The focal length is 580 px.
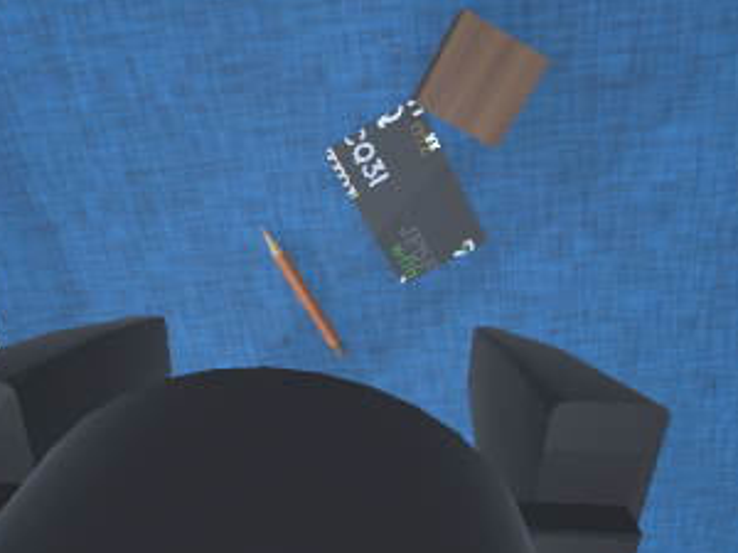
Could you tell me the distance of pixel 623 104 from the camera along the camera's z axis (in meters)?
0.294

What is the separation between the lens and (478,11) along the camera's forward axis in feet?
0.925

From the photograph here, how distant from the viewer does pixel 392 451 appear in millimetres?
52

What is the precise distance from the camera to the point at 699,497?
378 millimetres

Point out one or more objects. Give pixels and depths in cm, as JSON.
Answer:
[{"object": "card", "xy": [407, 192], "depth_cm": 31.3}, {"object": "cube", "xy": [478, 79], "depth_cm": 25.3}, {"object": "pencil", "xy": [306, 298], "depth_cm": 33.0}]

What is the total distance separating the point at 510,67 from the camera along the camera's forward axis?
9.88 inches
